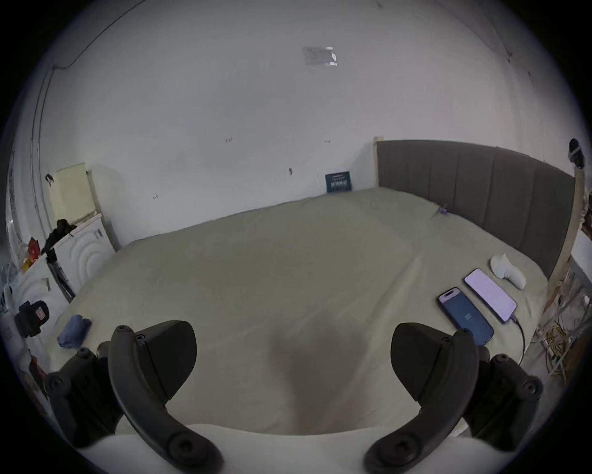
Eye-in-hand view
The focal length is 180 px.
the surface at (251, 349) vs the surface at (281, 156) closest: surface at (251, 349)
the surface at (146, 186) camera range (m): 0.927
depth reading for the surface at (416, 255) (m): 0.397
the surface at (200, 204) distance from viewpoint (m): 1.057
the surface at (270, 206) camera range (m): 1.068
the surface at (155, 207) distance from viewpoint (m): 1.003
